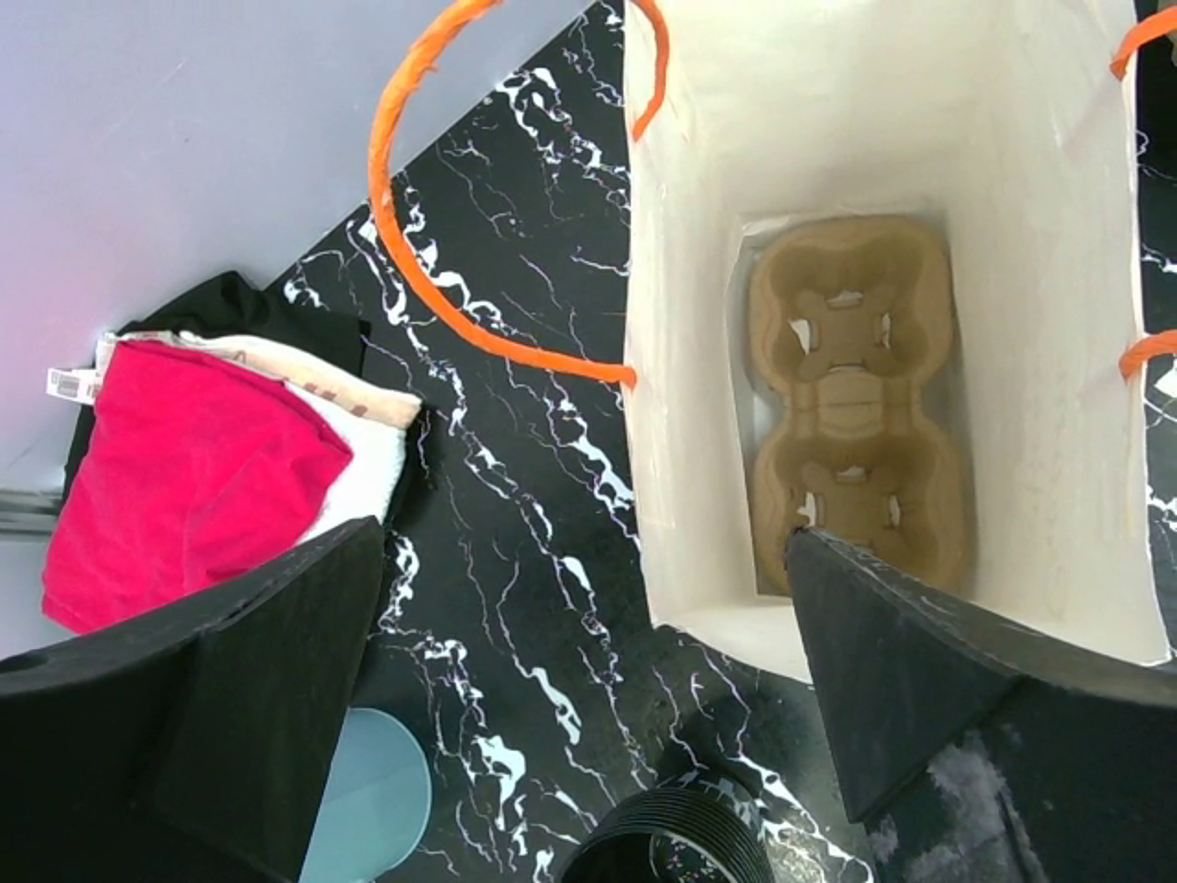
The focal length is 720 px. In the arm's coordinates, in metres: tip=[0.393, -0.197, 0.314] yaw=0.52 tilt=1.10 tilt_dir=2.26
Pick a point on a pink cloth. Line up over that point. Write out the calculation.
Pink cloth: at (210, 468)
Spot straight below the gripper: (628, 553)
Gap right in the image ≈ -0.350 m
Gap up in the image ≈ 0.071 m
Image right, in the arm's axes = (cos(yaw), sin(yaw)) = (cos(0.52), sin(0.52)) = (0.868, 0.497)
Image up, in the arm's axes = (-sin(yaw), cos(yaw)) = (-0.497, 0.868)
Move = gap right × image right + gap up × image up = -0.350 × (0.868, 0.497) + 0.071 × (-0.497, 0.868) = (-0.339, -0.112) m
Goal = tip + move = (0.393, -0.197) + (-0.339, -0.112) = (0.054, -0.309) m
Length of the move = √((-0.339)² + (-0.112)²) = 0.357 m
Lined up to begin with (within 0.02 m)? 0.357 ≥ 0.02, so no
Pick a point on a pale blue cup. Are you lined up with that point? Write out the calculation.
Pale blue cup: at (377, 799)
Spot straight below the gripper: (628, 553)
Gap right in the image ≈ -0.206 m
Gap up in the image ≈ -0.131 m
Image right, in the arm's axes = (cos(yaw), sin(yaw)) = (cos(0.52), sin(0.52)) = (0.868, 0.497)
Image up, in the arm's axes = (-sin(yaw), cos(yaw)) = (-0.497, 0.868)
Move = gap right × image right + gap up × image up = -0.206 × (0.868, 0.497) + (-0.131) × (-0.497, 0.868) = (-0.114, -0.216) m
Goal = tip + move = (0.393, -0.197) + (-0.114, -0.216) = (0.279, -0.413) m
Length of the move = √((-0.114)² + (-0.216)²) = 0.244 m
Lined up (within 0.02 m)? 0.244 ≥ 0.02, so no
